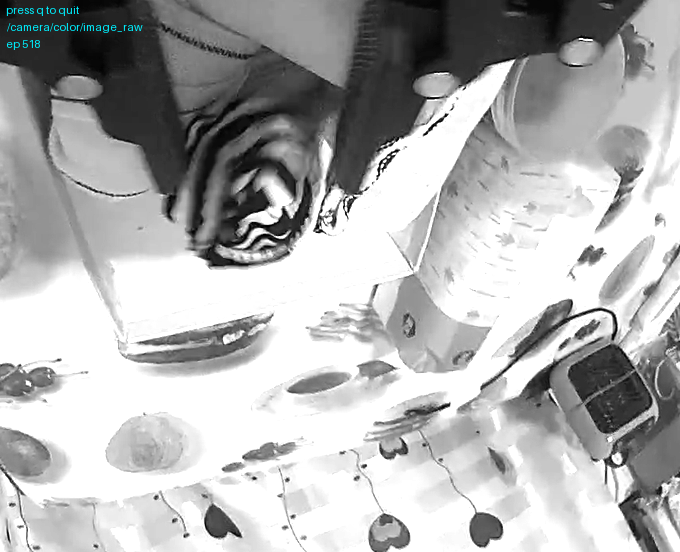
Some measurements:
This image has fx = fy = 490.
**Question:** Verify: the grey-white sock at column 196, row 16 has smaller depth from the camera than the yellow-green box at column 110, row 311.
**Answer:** yes

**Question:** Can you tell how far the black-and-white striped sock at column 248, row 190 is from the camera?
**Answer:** Close to 11.4 cm.

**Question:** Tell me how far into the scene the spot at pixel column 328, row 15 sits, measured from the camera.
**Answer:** I'd say 9.4 cm.

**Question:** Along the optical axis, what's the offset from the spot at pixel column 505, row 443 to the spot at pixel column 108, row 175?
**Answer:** I'd say -51.0 cm.

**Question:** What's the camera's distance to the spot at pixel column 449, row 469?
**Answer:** Close to 58.3 cm.

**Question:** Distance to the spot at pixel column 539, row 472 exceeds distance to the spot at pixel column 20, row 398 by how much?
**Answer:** by 36.4 cm

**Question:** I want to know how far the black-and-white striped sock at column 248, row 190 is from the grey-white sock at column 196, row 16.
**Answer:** 4.7 cm or so.

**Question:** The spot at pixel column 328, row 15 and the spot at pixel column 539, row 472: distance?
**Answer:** Approximately 67.1 cm.

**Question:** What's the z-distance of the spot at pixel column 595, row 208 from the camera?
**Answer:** 22.0 cm.

